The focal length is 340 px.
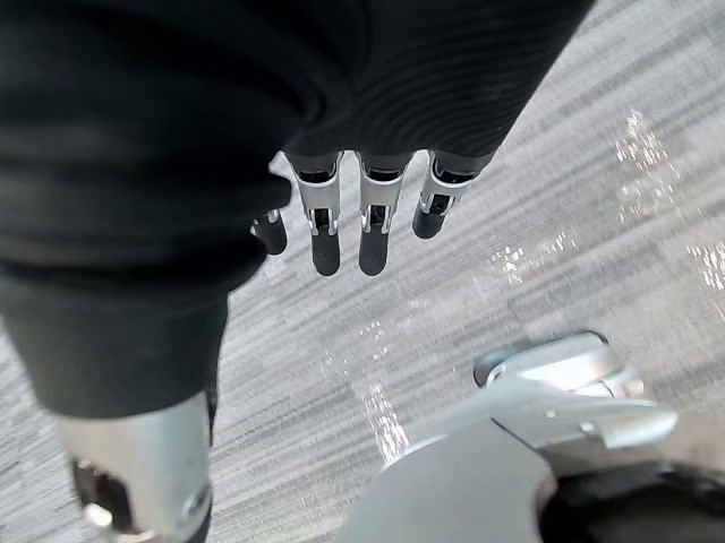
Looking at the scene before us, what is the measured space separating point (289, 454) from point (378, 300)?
0.339 metres

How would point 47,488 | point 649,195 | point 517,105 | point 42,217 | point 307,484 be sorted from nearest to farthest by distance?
point 42,217 < point 517,105 < point 649,195 < point 307,484 < point 47,488

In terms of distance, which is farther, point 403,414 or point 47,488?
point 47,488

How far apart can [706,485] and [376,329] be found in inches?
20.05

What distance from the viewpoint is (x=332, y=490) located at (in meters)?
0.606

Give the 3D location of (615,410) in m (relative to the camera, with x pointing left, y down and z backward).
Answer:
(-0.081, 0.039, -0.105)

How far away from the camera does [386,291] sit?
0.587m

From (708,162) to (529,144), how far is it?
222 millimetres

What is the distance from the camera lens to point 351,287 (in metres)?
0.613

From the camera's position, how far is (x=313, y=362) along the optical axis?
63.5 centimetres

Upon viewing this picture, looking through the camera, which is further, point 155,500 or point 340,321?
point 340,321

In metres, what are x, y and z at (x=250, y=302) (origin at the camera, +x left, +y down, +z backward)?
(0.207, 0.039, -0.699)

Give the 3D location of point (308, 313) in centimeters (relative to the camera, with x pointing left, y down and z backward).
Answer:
(8.3, 5.7, -64.4)

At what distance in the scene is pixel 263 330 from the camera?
68.3cm

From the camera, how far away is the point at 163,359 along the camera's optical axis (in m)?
0.048

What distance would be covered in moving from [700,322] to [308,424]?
60.2cm

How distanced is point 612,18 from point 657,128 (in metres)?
0.180

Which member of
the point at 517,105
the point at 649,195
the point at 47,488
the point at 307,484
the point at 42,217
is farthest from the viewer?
the point at 47,488

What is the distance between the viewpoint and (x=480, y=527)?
0.218ft

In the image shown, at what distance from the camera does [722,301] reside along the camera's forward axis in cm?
42.8

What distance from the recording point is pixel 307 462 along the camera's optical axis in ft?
2.064

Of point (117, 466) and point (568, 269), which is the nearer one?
point (117, 466)
